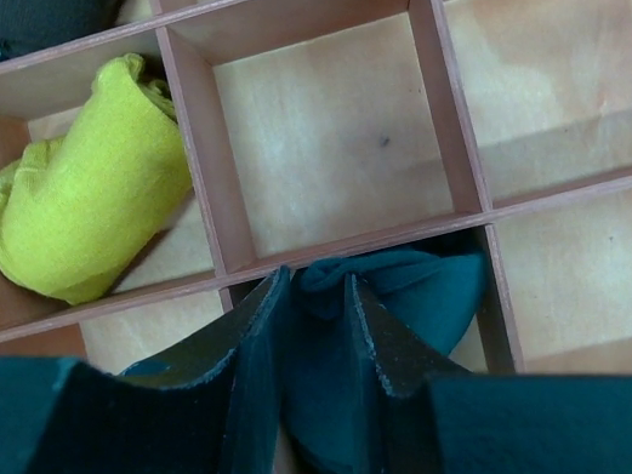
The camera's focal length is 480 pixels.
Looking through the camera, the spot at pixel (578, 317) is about 18.2 cm away.
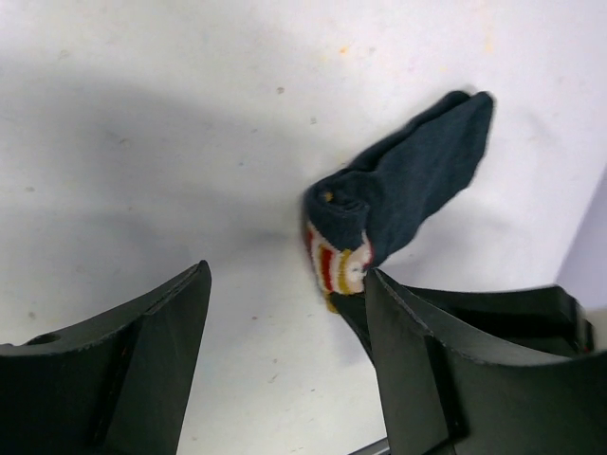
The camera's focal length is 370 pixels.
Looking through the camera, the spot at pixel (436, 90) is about 24.9 cm away.
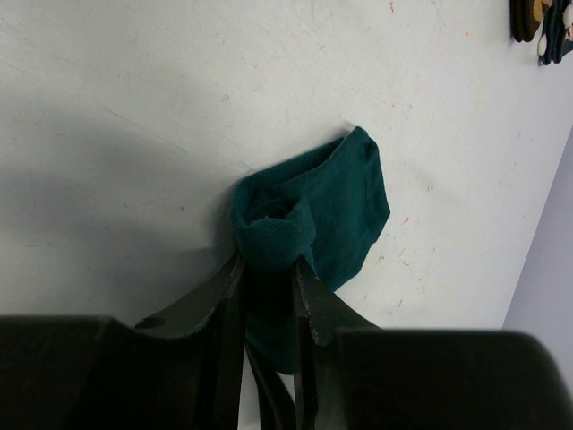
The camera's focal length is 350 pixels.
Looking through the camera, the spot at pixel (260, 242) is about 13.2 cm away.
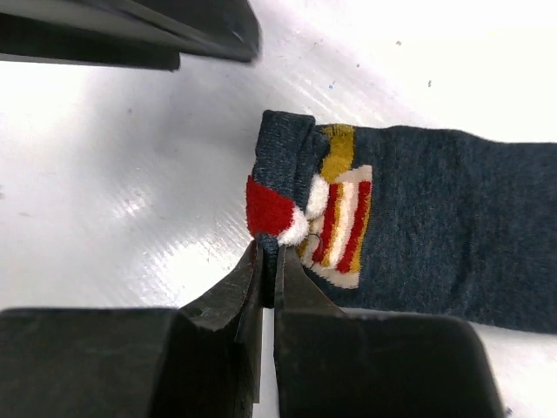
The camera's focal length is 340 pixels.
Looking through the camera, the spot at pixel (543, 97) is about 15.3 cm away.
